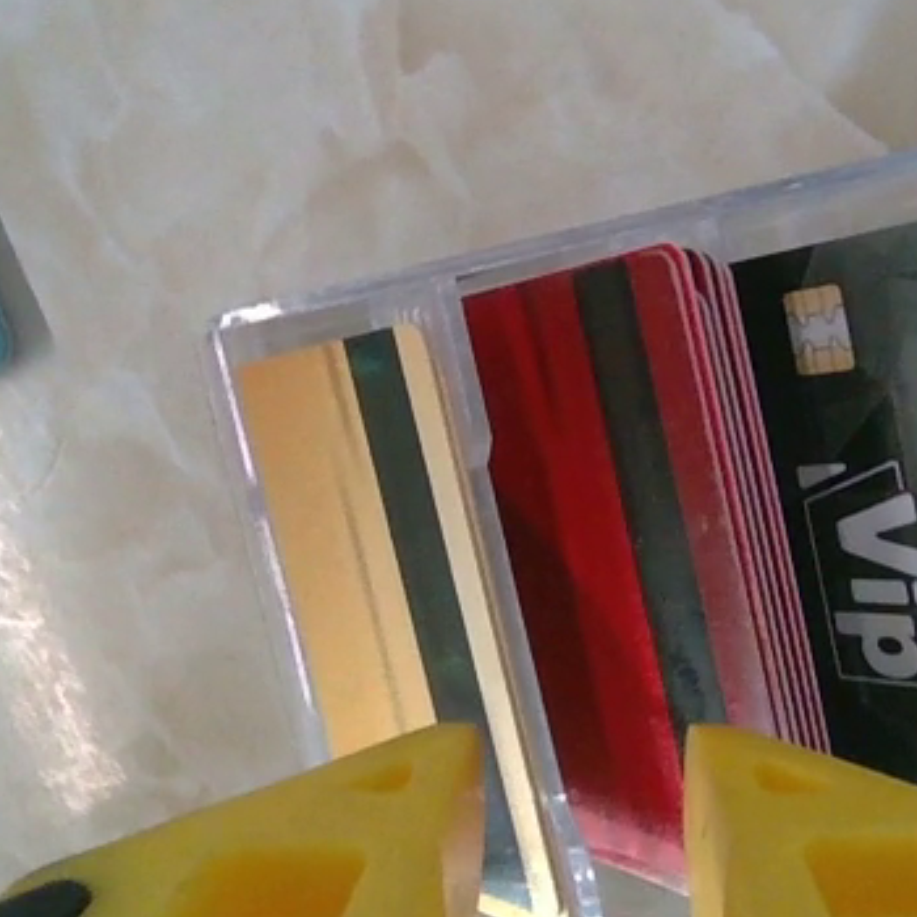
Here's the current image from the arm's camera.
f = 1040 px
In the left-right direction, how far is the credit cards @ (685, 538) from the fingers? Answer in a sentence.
It's 0.5 in to the right.
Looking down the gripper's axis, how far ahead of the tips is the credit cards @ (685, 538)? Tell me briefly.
Something like 1.5 in.
